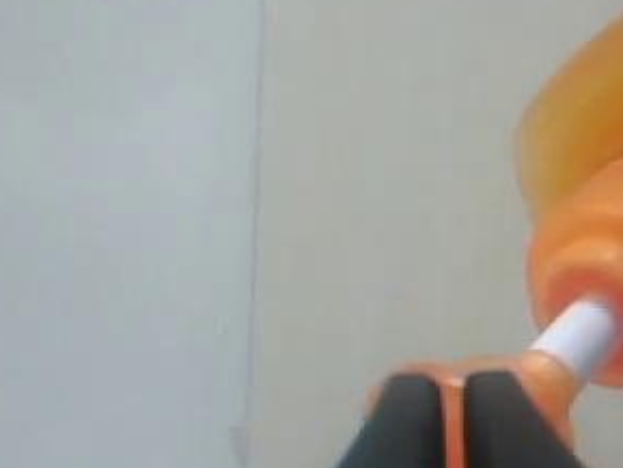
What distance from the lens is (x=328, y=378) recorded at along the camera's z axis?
398 millimetres

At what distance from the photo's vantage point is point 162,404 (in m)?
0.420

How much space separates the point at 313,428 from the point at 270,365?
2.9 centimetres

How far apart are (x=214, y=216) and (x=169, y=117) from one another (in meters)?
0.042

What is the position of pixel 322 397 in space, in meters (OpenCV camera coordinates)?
(0.004, 0.061, 0.400)

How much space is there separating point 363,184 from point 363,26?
0.056m

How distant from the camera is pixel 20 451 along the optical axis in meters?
0.421

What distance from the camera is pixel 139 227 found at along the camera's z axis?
1.378 ft

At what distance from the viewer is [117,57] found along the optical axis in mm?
421

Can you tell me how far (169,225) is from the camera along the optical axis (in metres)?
0.415

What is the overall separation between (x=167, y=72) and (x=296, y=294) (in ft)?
0.321

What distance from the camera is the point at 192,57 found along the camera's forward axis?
40.7 centimetres

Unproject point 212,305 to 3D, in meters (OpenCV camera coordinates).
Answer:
(-0.037, 0.027, 0.411)

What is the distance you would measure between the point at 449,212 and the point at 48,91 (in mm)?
166

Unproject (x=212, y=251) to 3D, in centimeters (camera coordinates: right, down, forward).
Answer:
(-3.7, 0.6, 40.8)

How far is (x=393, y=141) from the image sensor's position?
37.5 cm

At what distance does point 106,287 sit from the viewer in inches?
16.66
